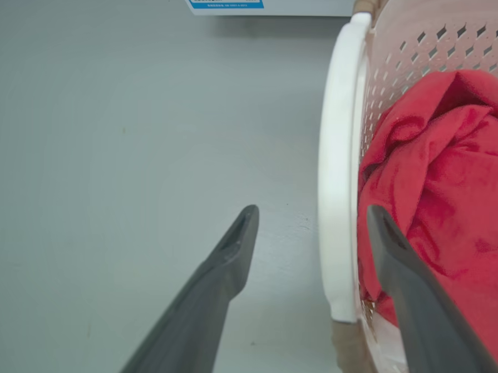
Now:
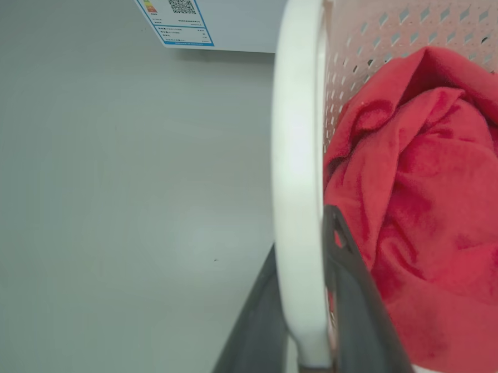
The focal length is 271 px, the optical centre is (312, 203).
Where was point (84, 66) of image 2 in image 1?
[178, 115]
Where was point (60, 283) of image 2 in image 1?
[147, 308]
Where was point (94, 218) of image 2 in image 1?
[179, 252]
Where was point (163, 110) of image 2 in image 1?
[242, 156]
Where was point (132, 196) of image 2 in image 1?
[212, 235]
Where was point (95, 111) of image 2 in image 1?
[185, 155]
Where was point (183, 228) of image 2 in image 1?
[254, 268]
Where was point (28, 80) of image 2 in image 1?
[132, 126]
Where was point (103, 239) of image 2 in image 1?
[185, 272]
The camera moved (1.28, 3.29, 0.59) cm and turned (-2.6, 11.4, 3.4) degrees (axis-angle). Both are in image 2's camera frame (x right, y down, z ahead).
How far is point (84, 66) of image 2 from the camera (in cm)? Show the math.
In image 1: (178, 115)
Lens distortion: too large to triangulate
Depth by eye ≈ 25.0 cm
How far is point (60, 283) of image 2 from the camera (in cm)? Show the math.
In image 1: (147, 308)
Lens distortion: too large to triangulate
Depth by eye ≈ 21.4 cm
